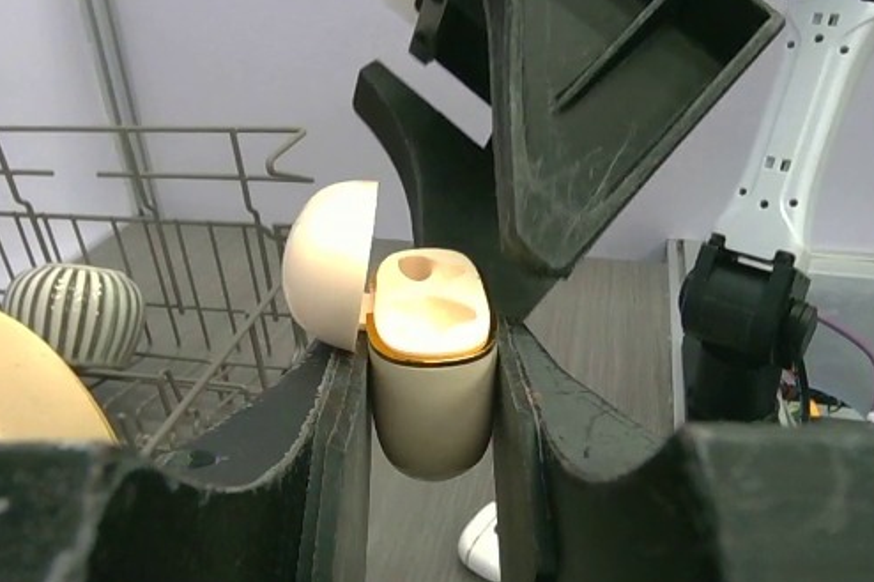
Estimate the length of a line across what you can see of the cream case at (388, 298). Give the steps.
Physical size ≈ 5.3 cm
Opposite edges: (318, 194), (487, 445)
Size in the image = √((487 - 318)² + (445 - 194)²) = 303 px
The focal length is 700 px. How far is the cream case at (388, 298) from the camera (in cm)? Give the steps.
Distance from the camera = focal length · physical size / size in the image = 700 · 5.3 / 303 = 12.2 cm
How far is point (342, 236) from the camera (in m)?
0.111
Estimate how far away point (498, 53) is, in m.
0.151
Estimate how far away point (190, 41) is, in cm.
87.9
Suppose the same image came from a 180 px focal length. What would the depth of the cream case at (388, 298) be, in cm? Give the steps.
Distance from the camera = focal length · physical size / size in the image = 180 · 5.3 / 303 = 3.1 cm
